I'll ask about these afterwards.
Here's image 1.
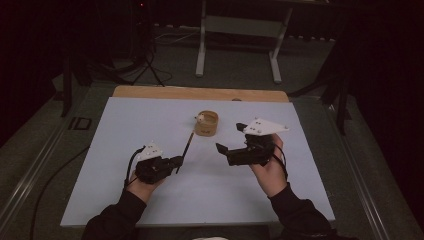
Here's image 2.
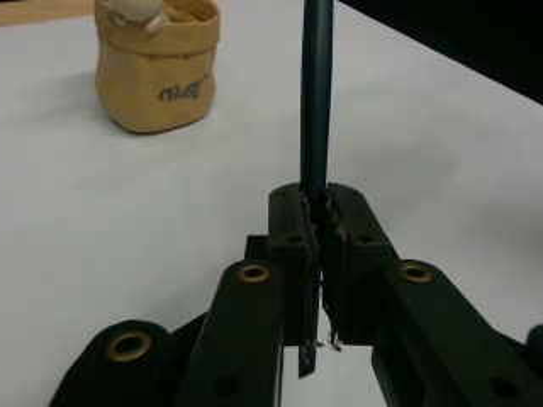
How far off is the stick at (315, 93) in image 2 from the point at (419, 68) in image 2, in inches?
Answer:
16.7 inches
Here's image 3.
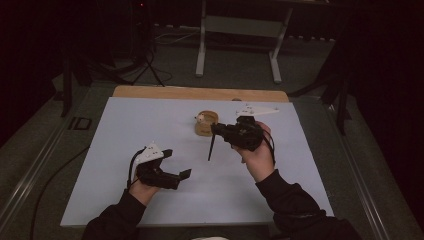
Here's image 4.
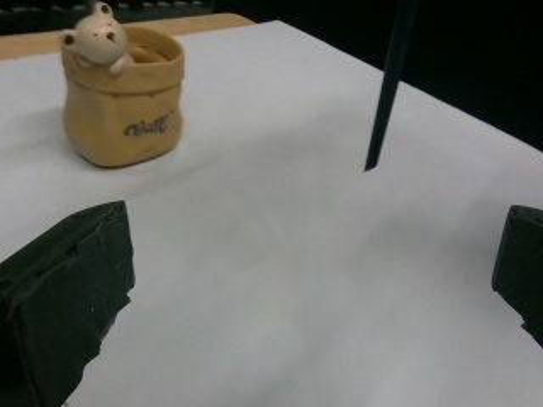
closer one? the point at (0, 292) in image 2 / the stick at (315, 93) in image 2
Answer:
The stick at (315, 93) in image 2
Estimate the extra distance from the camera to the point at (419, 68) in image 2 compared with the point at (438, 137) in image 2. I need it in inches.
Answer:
4.2 inches
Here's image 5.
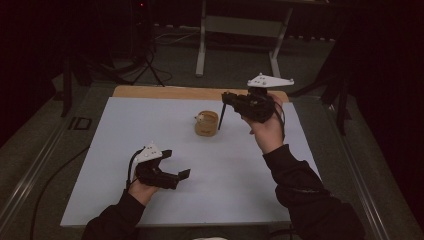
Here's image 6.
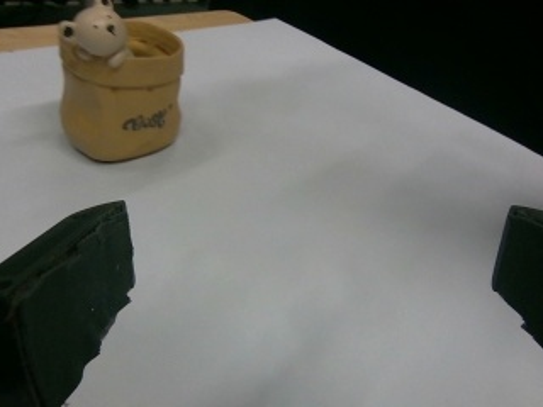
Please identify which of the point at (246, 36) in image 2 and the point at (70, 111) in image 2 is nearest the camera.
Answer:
The point at (70, 111) in image 2
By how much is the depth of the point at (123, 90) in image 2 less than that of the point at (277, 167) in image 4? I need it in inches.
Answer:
2.9 inches
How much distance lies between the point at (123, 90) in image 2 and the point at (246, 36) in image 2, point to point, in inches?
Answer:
8.5 inches
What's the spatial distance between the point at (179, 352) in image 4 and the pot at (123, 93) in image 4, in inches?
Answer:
6.2 inches
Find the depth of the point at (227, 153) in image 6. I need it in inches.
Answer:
12.0 inches
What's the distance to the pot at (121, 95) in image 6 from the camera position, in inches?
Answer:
9.1 inches
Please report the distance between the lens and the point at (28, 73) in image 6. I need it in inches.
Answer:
12.7 inches
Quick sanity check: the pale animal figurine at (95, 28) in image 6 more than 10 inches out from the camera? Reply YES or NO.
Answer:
NO
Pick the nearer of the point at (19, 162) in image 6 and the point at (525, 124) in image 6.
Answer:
The point at (19, 162) in image 6
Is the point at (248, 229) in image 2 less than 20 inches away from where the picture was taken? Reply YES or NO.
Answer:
YES
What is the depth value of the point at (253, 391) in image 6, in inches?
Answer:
6.8 inches
